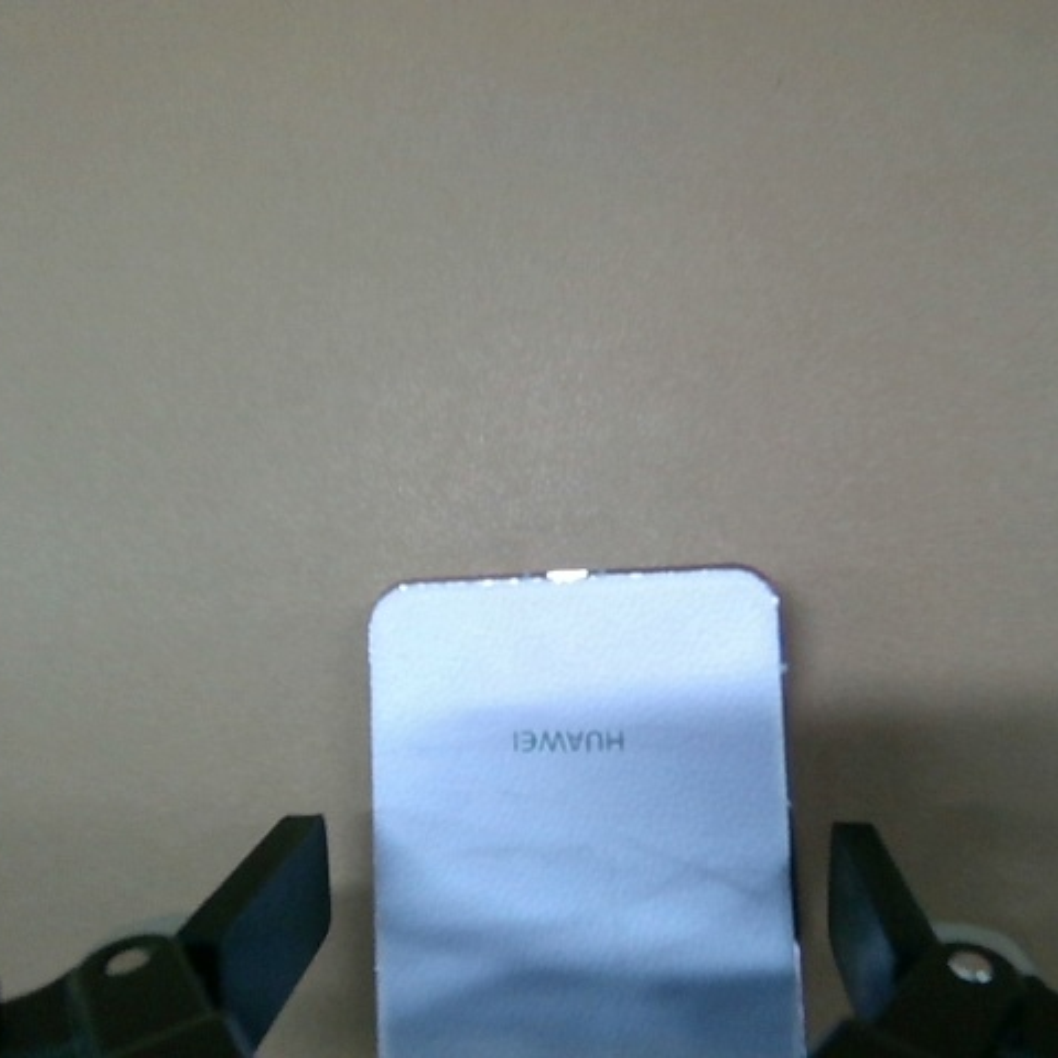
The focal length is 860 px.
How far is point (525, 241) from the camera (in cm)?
17.3
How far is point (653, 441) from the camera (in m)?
0.166
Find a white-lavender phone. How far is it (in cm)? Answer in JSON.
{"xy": [585, 858], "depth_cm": 14.4}
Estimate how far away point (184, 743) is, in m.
0.167
